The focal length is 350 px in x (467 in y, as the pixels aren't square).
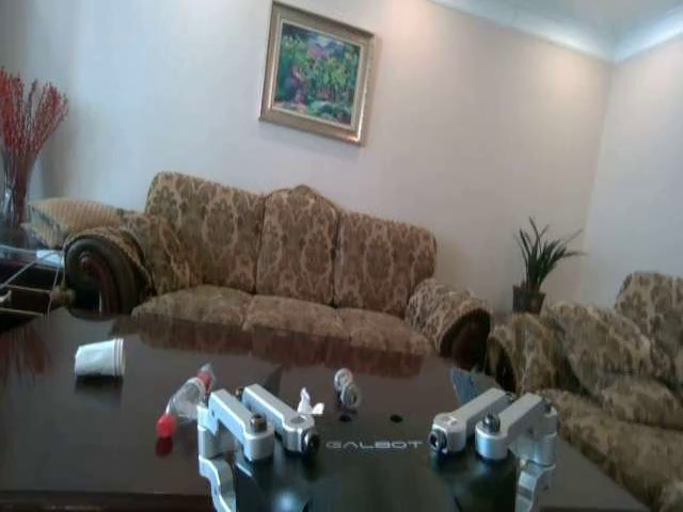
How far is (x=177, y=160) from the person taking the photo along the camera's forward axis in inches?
101.89

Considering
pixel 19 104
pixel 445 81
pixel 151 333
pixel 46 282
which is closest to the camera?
pixel 151 333

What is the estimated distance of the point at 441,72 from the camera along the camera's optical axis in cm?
290.4

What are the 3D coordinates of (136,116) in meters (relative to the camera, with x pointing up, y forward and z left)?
(0.792, 2.514, 1.531)

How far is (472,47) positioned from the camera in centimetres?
293.6

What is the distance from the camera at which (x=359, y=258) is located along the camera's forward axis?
254.3 centimetres

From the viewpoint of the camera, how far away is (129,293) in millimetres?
1757

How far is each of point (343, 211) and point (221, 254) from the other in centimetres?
90.5

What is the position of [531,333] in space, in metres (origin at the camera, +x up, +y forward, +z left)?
(-0.286, 1.834, -0.987)

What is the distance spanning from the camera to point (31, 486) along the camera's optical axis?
22.80 inches

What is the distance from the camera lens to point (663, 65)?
2784 mm

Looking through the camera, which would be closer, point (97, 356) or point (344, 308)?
point (97, 356)

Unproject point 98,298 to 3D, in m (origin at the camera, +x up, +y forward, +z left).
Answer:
(-0.139, 1.740, 1.250)

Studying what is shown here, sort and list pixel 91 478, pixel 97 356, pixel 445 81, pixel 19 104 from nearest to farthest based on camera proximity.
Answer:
1. pixel 91 478
2. pixel 97 356
3. pixel 19 104
4. pixel 445 81

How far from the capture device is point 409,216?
2948 mm

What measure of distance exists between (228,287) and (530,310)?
236.6 centimetres

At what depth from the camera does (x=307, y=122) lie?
2.738m

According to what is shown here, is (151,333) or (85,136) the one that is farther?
(85,136)

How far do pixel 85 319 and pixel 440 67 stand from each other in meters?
2.761

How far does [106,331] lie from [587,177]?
3.768 meters

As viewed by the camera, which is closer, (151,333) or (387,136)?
(151,333)

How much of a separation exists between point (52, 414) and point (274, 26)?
2.451 m

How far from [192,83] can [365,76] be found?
1.317m
